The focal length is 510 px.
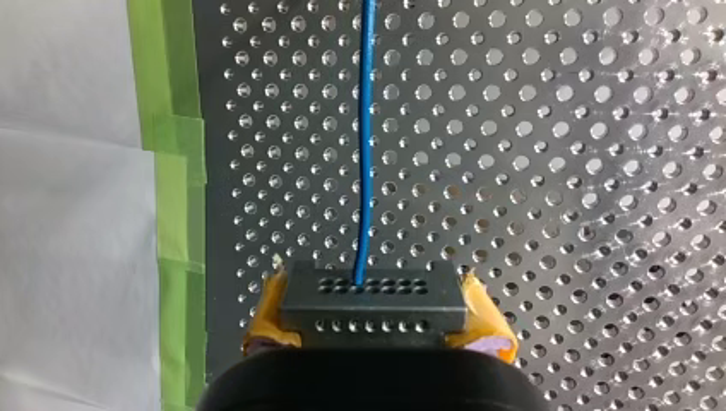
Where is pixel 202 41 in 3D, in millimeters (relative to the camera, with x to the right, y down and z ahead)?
(-107, -118, 342)

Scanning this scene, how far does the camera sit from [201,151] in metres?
0.363

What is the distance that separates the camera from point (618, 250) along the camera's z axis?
12.01 inches

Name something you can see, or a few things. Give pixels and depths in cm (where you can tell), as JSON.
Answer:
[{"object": "thin blue cable", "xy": [367, 129]}, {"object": "dark rectangular connector", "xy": [372, 291], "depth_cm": 11.6}]

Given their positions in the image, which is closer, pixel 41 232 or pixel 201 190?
pixel 201 190

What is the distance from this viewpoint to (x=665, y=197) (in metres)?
0.292

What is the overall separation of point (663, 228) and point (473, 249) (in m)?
0.107

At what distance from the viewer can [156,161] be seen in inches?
14.75

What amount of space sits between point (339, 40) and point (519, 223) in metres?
0.158

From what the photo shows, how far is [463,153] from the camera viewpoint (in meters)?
0.315

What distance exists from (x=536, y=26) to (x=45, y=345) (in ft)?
1.587

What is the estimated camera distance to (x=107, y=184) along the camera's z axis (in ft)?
1.292

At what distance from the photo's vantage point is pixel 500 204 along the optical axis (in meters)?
0.317

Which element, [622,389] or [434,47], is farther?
[622,389]

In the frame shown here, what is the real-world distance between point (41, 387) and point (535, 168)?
1.596 feet

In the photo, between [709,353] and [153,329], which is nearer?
[709,353]

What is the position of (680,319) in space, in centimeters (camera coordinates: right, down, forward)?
(18.6, 5.9, 30.6)

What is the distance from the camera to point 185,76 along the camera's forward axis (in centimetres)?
35.1
